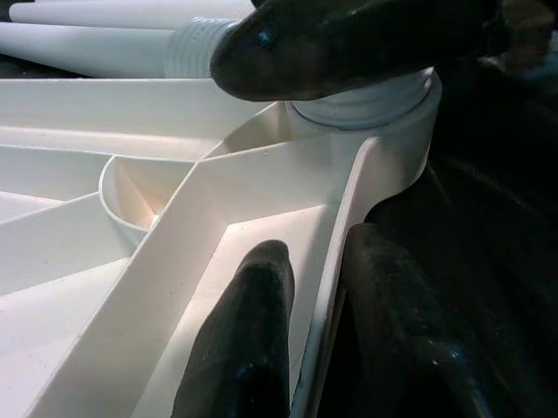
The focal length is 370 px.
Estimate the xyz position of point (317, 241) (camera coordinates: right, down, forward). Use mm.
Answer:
(13, 11, 126)

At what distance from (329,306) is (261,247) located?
0.074 ft

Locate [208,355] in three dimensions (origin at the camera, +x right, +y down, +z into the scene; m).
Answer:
(-0.011, 0.024, 0.059)

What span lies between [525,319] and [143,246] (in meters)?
0.10

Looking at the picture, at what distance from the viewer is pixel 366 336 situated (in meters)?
0.07

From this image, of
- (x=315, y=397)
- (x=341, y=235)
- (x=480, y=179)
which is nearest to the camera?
(x=315, y=397)

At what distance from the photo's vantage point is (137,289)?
4.10 inches

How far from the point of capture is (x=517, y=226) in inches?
4.26

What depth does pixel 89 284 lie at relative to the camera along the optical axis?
0.472 feet

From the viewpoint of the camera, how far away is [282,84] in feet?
0.27

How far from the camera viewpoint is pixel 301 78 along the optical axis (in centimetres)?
8.0

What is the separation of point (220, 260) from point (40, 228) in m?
0.07

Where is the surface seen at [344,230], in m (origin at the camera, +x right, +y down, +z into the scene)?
(0.017, 0.006, 0.093)

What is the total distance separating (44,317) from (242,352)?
0.12 m

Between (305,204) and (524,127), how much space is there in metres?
0.08

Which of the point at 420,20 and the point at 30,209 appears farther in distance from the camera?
the point at 30,209

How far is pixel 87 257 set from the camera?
14.4cm

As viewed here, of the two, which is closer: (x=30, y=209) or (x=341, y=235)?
(x=341, y=235)

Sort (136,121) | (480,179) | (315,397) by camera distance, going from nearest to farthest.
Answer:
(315,397) < (480,179) < (136,121)

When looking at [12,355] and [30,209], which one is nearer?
[12,355]

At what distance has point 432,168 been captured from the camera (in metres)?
0.13

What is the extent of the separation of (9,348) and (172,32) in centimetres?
16.7

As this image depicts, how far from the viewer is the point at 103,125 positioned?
0.18 m
